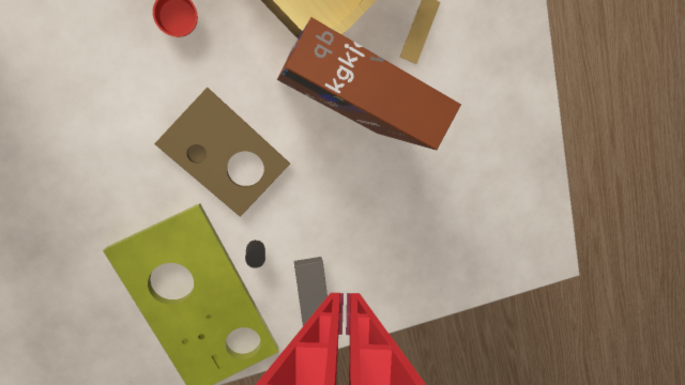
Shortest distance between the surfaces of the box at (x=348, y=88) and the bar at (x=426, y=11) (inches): 1.7 in
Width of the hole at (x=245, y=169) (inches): 1.4 in
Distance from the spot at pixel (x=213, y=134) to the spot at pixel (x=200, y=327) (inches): 7.6 in
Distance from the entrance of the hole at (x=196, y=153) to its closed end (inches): 0.3 in
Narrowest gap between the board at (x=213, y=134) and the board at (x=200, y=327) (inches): 0.7 in
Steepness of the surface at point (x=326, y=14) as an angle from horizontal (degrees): 0 deg
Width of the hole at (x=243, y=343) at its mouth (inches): 1.4 in
